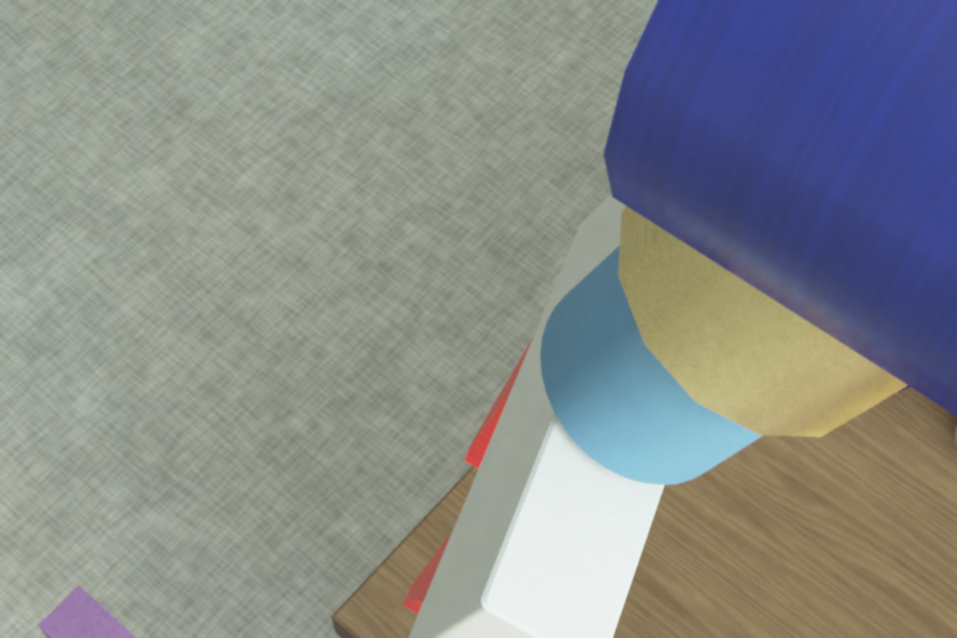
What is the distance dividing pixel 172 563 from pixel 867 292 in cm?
153.4

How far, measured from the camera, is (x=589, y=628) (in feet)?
1.234

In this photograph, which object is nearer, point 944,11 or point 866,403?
point 944,11

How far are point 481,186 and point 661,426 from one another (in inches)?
63.07

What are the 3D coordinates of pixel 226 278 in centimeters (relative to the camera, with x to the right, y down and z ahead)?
(-28.6, -4.6, 191.0)

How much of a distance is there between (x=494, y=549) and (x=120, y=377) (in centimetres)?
152.5

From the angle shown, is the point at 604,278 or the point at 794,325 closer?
the point at 794,325

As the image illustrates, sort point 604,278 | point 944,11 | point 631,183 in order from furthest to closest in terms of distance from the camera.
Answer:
point 604,278 → point 631,183 → point 944,11

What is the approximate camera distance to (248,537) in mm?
1759

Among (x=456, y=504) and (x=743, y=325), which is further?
(x=456, y=504)

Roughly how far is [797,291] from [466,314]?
158.3cm

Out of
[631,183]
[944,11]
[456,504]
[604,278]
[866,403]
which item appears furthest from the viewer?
[456,504]

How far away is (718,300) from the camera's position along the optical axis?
0.324m

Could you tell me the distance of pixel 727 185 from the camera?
0.952ft

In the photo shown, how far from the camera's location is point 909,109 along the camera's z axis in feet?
0.875

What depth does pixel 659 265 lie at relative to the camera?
1.104 ft

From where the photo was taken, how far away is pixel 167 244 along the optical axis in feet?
6.341

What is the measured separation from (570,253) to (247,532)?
1.338m

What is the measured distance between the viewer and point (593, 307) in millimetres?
375

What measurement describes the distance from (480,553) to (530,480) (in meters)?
0.021

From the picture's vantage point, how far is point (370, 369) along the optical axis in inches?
72.85

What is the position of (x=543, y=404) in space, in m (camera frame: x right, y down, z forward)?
(0.016, 0.021, 0.411)

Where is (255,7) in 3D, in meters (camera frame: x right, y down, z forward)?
(-0.277, -0.388, 2.096)
